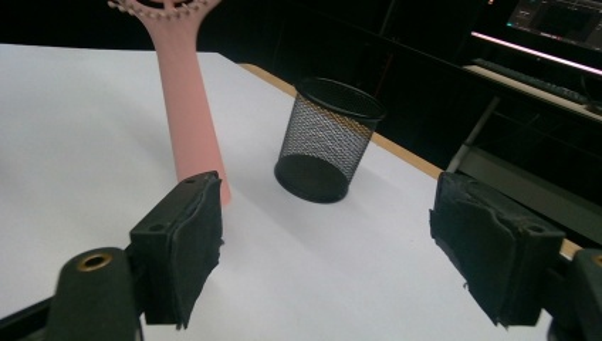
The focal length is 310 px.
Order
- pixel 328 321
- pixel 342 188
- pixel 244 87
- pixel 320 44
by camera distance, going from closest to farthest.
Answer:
pixel 328 321
pixel 342 188
pixel 244 87
pixel 320 44

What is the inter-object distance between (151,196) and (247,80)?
36.2 centimetres

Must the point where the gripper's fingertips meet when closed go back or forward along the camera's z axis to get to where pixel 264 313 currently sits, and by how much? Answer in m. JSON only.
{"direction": "forward", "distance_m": 0.081}

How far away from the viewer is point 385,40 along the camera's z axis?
1202 mm

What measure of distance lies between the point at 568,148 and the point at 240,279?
1.670 meters

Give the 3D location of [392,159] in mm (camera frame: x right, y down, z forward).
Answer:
(132, -15, 441)

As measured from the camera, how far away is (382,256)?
267 mm

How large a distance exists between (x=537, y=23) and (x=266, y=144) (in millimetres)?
1475

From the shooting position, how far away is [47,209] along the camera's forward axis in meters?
0.211

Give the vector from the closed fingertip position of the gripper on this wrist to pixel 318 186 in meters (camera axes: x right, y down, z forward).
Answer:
(0.009, 0.009, 0.187)

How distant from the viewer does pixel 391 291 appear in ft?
0.774

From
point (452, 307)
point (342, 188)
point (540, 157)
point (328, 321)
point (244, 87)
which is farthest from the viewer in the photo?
point (540, 157)

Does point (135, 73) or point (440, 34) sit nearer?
point (135, 73)

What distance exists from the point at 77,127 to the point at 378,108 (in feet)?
0.958

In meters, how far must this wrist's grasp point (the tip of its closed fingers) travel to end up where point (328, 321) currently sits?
0.127

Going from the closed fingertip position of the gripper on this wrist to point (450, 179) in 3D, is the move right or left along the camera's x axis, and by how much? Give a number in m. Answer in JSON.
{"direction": "right", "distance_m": 0.035}

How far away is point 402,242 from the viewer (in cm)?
29.0

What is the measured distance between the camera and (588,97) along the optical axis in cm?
121.1

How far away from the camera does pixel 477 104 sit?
146.3 centimetres

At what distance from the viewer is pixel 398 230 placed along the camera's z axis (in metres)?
0.304

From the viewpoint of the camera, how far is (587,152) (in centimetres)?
129.6

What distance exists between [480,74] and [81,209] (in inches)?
45.15

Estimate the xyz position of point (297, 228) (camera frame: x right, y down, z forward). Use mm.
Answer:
(-2, 50, 267)

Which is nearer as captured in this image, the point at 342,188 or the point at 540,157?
the point at 342,188

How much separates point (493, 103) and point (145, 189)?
1.586 meters

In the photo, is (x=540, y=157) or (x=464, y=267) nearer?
(x=464, y=267)

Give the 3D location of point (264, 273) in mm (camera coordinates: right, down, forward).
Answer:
(-25, 73, 218)
